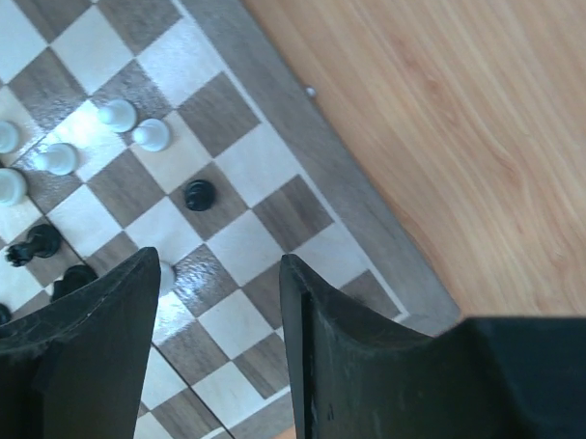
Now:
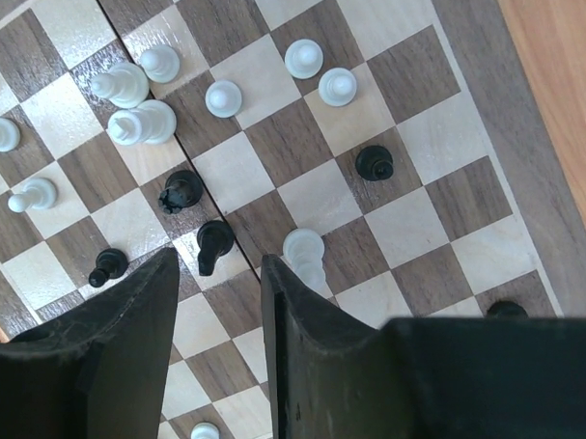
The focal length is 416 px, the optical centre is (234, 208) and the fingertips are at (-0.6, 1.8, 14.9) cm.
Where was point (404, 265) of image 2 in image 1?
[251, 282]
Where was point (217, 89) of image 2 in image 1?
[51, 152]
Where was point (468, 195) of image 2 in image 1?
[291, 211]
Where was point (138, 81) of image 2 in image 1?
out of view
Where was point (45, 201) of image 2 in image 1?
out of view
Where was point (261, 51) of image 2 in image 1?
[85, 115]
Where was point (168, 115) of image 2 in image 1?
[14, 179]
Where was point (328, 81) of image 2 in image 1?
[141, 132]
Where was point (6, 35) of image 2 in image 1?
out of view
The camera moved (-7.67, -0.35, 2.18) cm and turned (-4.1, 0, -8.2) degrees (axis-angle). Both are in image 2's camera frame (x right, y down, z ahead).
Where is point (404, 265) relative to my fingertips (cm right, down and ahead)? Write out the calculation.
In image 1: (251, 282)
Lens distortion: small
Without the rotation = (251, 282) rotated by (4.1, 0, 8.2) degrees = (242, 253)
Parallax in x = 242 - 404 = -162 px
Pixels from centre = 242 - 234 = 8 px
Depth = (focal length * move right - pixels from centre * move ahead) / parallax = (416 * (-7.67) - 8 * 2.18) / (-162) = (-3190.72 - 17.44) / (-162) = -3208.16 / (-162) = 19.8 cm
Right of the camera = (x - centre x) * depth / focal length = (404 - 234) * 19.8 / 416 = 8.1 cm
Down from the camera = (y - centre y) * depth / focal length = (265 - 208) * 19.8 / 416 = 2.7 cm
From the fingertips = (right, down, depth) - fingertips = (8.1, 2.7, 19.8) - (-0.6, 1.8, 14.9) = (8.7, 0.9, 4.9) cm
Would the fingertips close on that exact spot? no
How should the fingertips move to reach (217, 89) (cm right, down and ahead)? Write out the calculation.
In image 1: (51, 152)
Lens distortion: small
Without the rotation = (51, 152) rotated by (4.1, 0, 8.2) degrees = (60, 95)
Parallax in x = 60 - 217 = -157 px
Pixels from centre = 60 - 234 = -174 px
Depth = (focal length * move right - pixels from centre * move ahead) / parallax = (416 * (-7.67) - (-174) * 2.18) / (-157) = (-3190.72 - (-379.32)) / (-157) = -2811.4 / (-157) = 17.9 cm
Right of the camera = (x - centre x) * depth / focal length = (217 - 234) * 17.9 / 416 = -0.7 cm
Down from the camera = (y - centre y) * depth / focal length = (89 - 208) * 17.9 / 416 = -5.1 cm
From the fingertips = (right, down, depth) - fingertips = (-0.7, -5.1, 17.9) - (-0.6, 1.8, 14.9) = (-0.1, -6.9, 3.0) cm
Would the fingertips close on that exact spot? no
